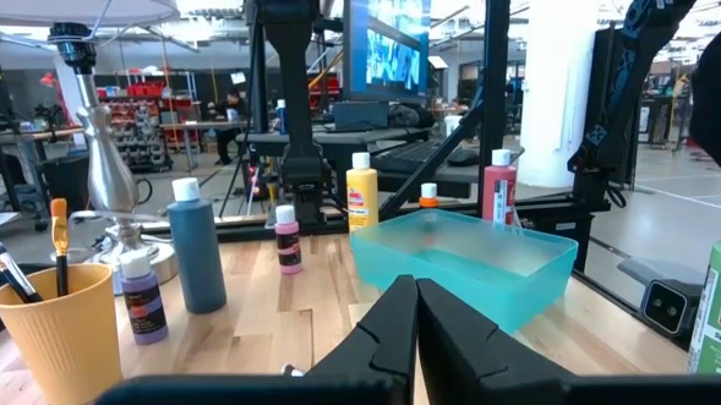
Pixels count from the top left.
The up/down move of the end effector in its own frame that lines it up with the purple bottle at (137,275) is 141mm down.
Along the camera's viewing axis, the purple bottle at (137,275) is 422mm out.
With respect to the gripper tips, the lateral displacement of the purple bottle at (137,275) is 270mm left.
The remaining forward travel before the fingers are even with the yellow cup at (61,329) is 173mm.
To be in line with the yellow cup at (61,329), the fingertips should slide 269mm left.
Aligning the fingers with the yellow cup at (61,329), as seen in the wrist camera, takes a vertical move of 135mm down.
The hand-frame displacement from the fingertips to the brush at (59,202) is 294mm left, 45mm down and 235mm forward.
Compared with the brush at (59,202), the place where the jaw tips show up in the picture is lower.
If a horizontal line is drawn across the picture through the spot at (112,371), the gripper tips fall above it.
